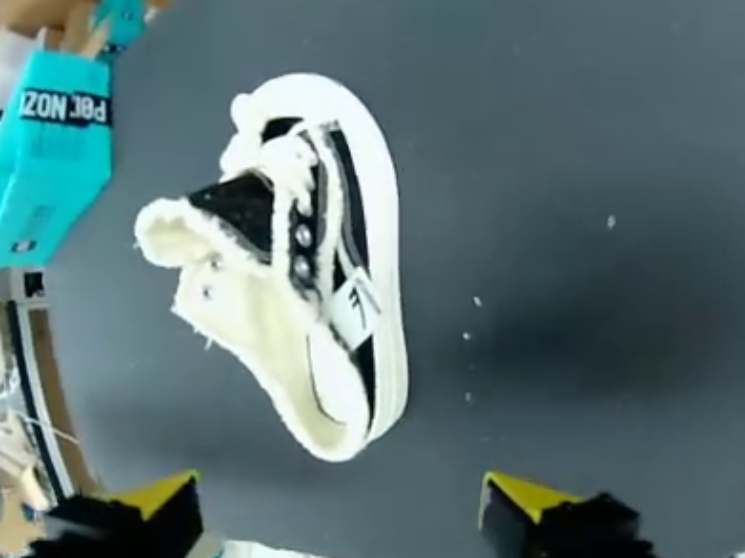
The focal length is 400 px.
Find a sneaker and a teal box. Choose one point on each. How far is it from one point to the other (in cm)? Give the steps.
Sneaker: pixel (282, 250), depth ≈ 18.1 cm
Teal box: pixel (50, 153), depth ≈ 37.1 cm
Gap in the image plane ≈ 38.1 cm
Depth gap = 37.1 - 18.1 = 19.0 cm
Total distance = √(gap in the image plane² + depth gap²) = √(38.1² + 19.0²) = 42.6 cm
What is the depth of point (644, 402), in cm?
18.2
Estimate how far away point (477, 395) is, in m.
0.24
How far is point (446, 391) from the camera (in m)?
0.25
